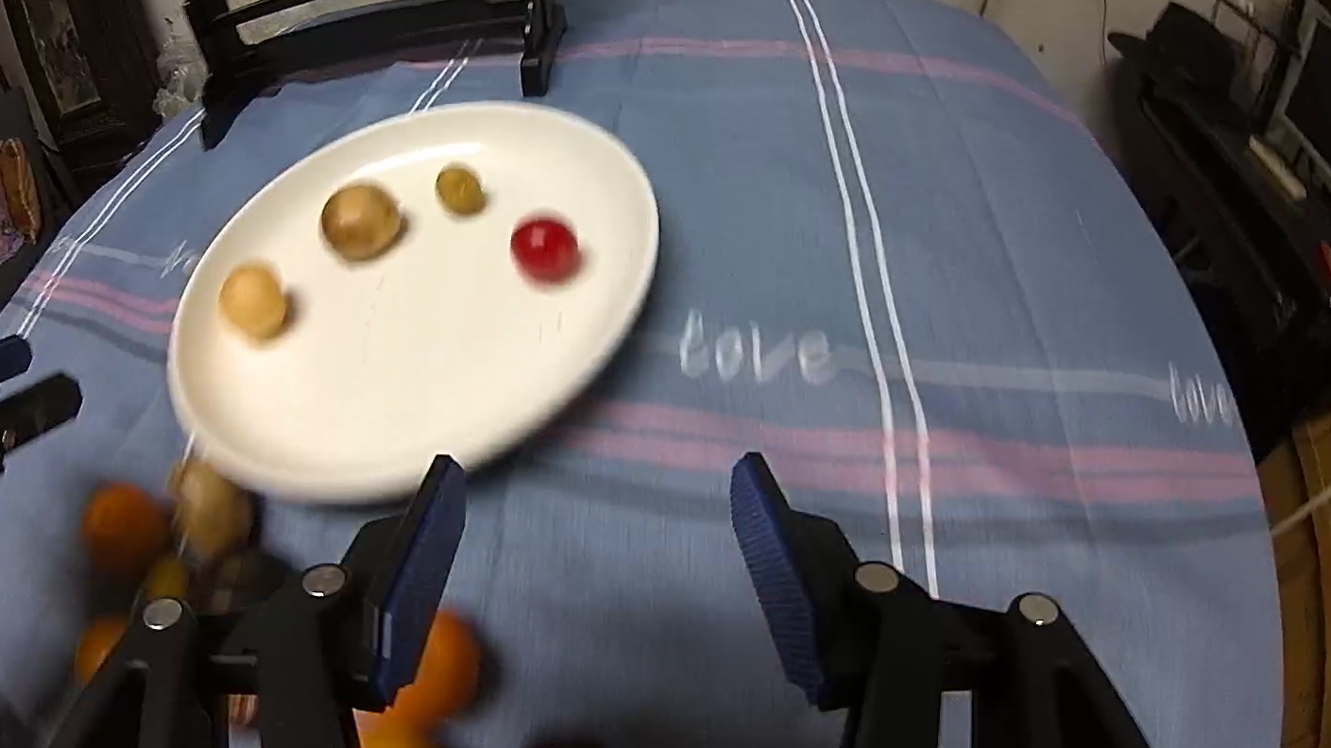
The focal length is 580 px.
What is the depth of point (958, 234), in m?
0.260
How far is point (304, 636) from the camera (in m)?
0.061
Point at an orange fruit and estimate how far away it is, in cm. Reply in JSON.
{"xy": [124, 528], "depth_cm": 17.8}
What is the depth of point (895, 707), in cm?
4.9
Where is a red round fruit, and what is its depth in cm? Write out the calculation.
Location: (543, 246)
Edge pixels: (539, 216), (550, 281)
Size in pixels = √((550 - 539)² + (281 - 216)²) = 66 px
Real size ≈ 3.0 cm
Distance = focal length × real size / size in pixels = 580 × 3.0 / 66 = 26.4 cm
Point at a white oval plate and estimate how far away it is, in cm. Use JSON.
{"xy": [428, 348], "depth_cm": 25.6}
